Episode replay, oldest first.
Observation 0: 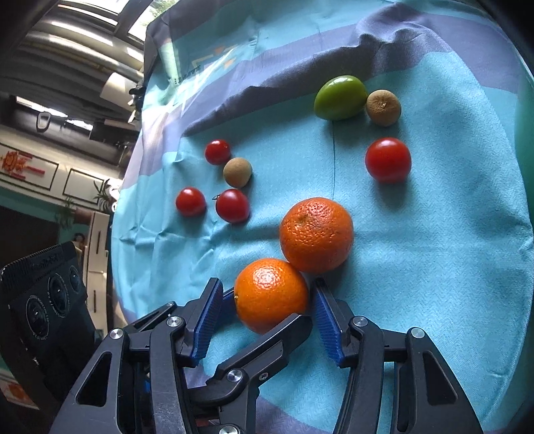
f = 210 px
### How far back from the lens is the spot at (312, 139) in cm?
15.3cm

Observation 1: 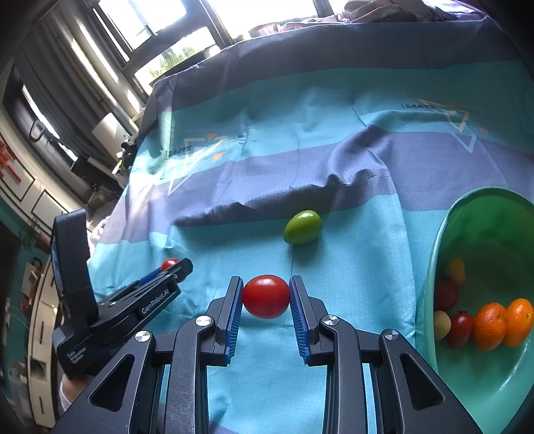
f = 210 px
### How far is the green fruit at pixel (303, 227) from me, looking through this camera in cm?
21.2cm

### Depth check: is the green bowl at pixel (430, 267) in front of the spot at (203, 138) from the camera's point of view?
Yep

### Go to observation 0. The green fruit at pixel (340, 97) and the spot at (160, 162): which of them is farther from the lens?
The spot at (160, 162)

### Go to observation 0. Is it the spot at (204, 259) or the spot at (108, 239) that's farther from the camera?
The spot at (108, 239)

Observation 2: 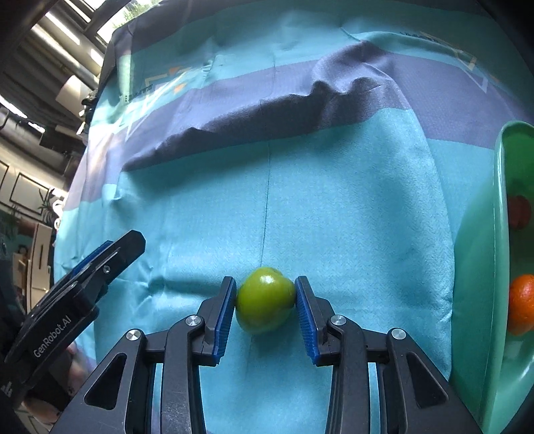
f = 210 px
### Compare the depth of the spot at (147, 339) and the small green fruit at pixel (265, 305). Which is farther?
The small green fruit at pixel (265, 305)

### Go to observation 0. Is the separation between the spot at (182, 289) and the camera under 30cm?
Yep

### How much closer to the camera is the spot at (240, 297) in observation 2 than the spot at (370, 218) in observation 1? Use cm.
8.0cm

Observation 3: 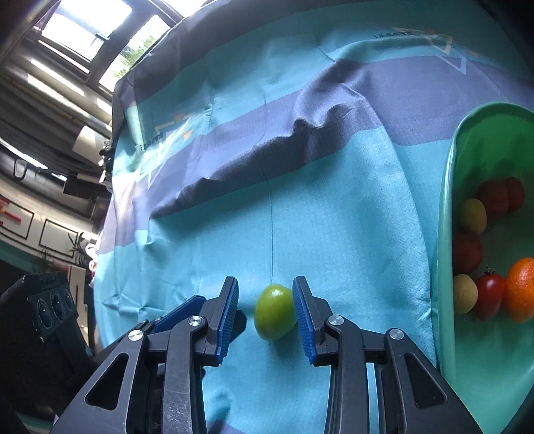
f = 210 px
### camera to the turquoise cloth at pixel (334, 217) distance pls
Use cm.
16.2cm

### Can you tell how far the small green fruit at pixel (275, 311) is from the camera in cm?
13.2cm

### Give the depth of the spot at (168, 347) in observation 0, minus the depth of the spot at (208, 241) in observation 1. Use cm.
-21.7cm

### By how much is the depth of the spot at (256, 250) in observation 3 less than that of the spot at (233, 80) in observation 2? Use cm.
3.4cm

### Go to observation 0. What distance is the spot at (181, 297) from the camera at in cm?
19.0cm

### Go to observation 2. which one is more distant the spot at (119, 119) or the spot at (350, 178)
The spot at (119, 119)

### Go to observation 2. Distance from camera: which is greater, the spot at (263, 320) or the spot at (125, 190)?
The spot at (125, 190)

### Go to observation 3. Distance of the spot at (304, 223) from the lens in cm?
17.6cm

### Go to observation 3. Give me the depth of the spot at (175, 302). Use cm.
22.6cm

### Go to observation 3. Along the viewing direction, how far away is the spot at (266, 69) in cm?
29.2cm

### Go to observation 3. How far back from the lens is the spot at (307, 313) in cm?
8.5cm

